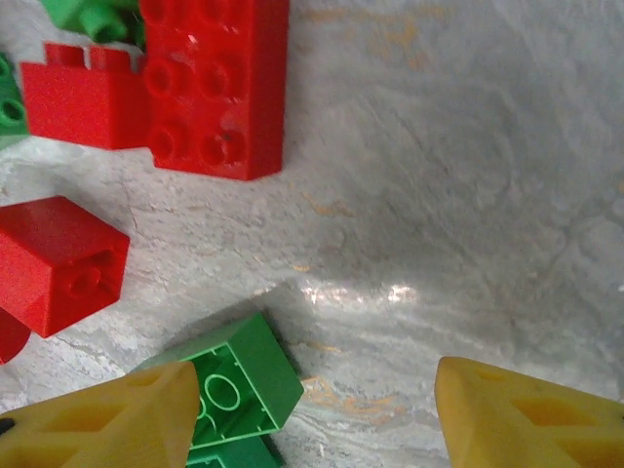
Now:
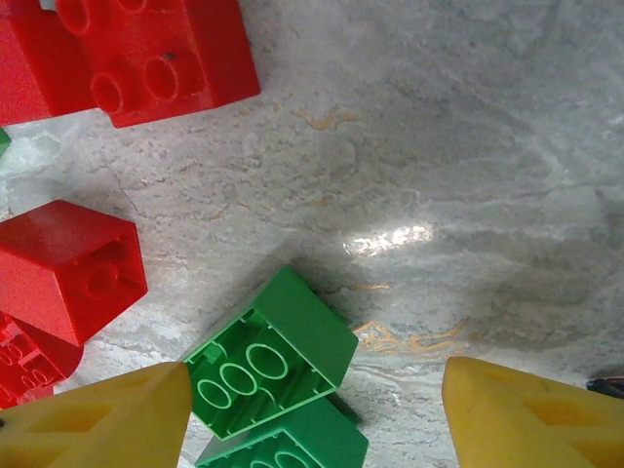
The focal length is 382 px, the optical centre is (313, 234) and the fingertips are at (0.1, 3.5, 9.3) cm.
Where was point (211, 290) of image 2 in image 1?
[181, 315]
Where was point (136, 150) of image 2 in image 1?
[156, 179]
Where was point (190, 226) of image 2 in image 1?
[182, 255]
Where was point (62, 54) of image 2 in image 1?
[136, 105]
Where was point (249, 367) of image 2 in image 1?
[204, 393]
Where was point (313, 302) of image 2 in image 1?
[275, 349]
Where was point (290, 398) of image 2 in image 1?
[231, 429]
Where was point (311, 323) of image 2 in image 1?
[270, 367]
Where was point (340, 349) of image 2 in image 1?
[288, 395]
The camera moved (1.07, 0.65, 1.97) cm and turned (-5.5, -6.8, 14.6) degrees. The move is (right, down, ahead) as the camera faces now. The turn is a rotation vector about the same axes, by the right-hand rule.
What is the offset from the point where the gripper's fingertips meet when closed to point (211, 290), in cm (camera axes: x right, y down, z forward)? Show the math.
Match in image 1: (181, 315)
Lens distortion: small
With the camera's turn undone = (181, 315) rotated by (5.5, 6.8, -14.6) degrees = (250, 299)
Shift in x = 250 - 211 = 39 px
Pixels from centre = 250 - 313 = -63 px
Depth = (focal length * move right - pixels from centre * move ahead) / shift = (382 * 1.07 - (-63) * 1.97) / 39 = (408.74 - (-124.11)) / 39 = 532.85 / 39 = 13.7 cm
Right of the camera = (x - centre x) * depth / focal length = (211 - 313) * 13.7 / 382 = -3.7 cm
Down from the camera = (y - centre y) * depth / focal length = (290 - 234) * 13.7 / 382 = 2.0 cm
From the fingertips = (right, down, depth) - fingertips = (-3.7, 2.0, 13.7) - (0.1, 3.5, 9.3) = (-3.8, -1.5, 4.4) cm
Would closing now pinch that exact spot? no
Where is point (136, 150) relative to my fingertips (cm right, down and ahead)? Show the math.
Match in image 1: (156, 179)
Lens distortion: small
With the camera's turn undone = (156, 179) rotated by (5.5, 6.8, -14.6) degrees = (192, 179)
Shift in x = 192 - 136 = 56 px
Pixels from centre = 192 - 313 = -121 px
Depth = (focal length * move right - pixels from centre * move ahead) / shift = (382 * 1.07 - (-121) * 1.97) / 56 = (408.74 - (-238.37)) / 56 = 647.11 / 56 = 11.6 cm
Right of the camera = (x - centre x) * depth / focal length = (136 - 313) * 11.6 / 382 = -5.4 cm
Down from the camera = (y - centre y) * depth / focal length = (150 - 234) * 11.6 / 382 = -2.6 cm
From the fingertips = (right, down, depth) - fingertips = (-5.4, -2.6, 11.6) - (0.1, 3.5, 9.3) = (-5.5, -6.1, 2.3) cm
Would closing now pinch that exact spot? no
